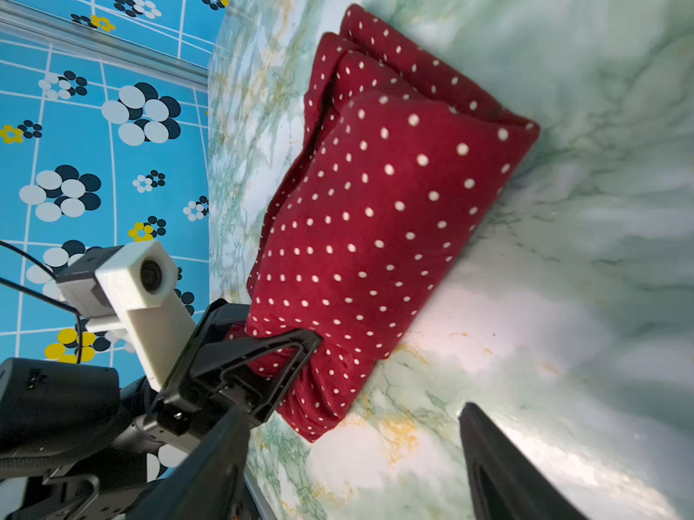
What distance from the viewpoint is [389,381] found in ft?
0.58

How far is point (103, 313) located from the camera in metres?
0.17

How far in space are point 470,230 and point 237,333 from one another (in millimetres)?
160

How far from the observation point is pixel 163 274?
0.19 m

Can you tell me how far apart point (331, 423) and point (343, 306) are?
0.11m

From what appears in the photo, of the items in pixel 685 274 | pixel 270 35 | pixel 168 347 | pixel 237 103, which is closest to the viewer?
pixel 685 274

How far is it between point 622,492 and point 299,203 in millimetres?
154

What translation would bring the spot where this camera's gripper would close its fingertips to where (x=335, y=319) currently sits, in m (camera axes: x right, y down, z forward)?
(-0.006, -0.020, 0.056)

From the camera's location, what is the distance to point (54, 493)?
0.23m

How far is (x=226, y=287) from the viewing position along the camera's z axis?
1.683 ft

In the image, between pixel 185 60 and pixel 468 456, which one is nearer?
pixel 468 456

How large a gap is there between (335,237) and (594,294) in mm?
97

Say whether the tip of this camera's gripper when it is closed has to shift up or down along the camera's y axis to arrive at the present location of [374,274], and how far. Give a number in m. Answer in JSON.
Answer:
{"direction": "up", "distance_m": 0.043}

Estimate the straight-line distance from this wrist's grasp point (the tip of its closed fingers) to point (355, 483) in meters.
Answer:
0.14

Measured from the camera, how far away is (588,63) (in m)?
0.10

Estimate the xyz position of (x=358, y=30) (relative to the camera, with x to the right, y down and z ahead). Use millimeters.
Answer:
(7, -137, 183)

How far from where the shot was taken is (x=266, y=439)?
339 millimetres

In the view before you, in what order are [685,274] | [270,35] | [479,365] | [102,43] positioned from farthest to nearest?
[102,43] > [270,35] > [479,365] > [685,274]

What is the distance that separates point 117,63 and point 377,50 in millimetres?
745

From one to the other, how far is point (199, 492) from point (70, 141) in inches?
31.03

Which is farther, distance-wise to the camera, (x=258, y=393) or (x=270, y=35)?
(x=270, y=35)

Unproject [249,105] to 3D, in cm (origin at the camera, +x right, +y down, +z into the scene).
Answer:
(-13.6, -20.2, 39.9)

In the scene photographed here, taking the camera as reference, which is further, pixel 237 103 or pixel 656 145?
pixel 237 103

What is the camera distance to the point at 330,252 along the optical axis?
13.4cm

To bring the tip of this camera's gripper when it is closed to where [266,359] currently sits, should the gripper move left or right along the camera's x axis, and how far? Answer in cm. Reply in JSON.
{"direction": "left", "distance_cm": 5.3}

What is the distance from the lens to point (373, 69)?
0.16 metres

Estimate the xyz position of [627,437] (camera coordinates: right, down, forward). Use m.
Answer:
(0.090, 0.053, 0.095)
